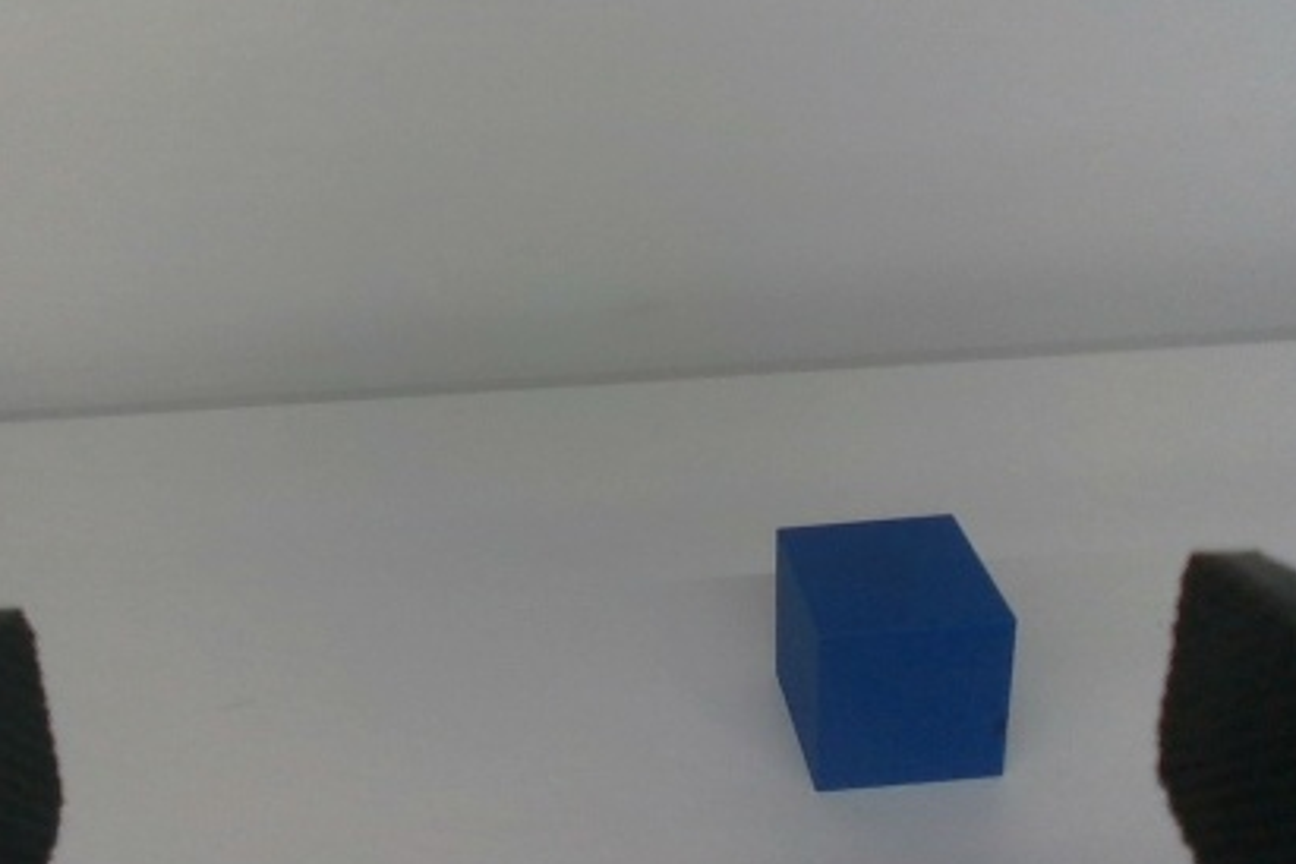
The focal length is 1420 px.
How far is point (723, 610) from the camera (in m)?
0.451
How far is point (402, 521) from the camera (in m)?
0.508
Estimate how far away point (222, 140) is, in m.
0.591
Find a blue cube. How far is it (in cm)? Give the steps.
Pixel: (897, 622)
Edge pixels: (885, 520), (906, 781)
Apparent span = sqrt((906 - 885)^2 + (781 - 520)^2) = 262 px
True span: about 6.8 cm
Depth = focal length * true span / apparent span = 1420 * 6.8 / 262 = 36.9 cm
